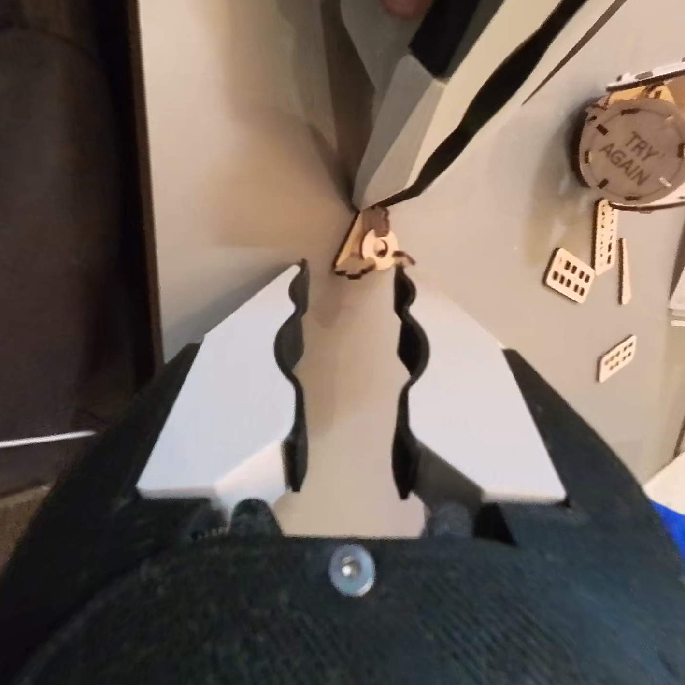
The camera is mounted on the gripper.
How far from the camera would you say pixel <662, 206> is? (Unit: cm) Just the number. 19.5
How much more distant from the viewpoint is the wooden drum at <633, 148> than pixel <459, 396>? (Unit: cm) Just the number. 10.2
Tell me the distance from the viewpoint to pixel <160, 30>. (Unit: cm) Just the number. 10.5
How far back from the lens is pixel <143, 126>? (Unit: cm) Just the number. 11.6
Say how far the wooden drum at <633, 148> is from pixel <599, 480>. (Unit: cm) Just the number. 19.8
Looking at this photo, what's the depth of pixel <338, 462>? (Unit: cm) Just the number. 20.0
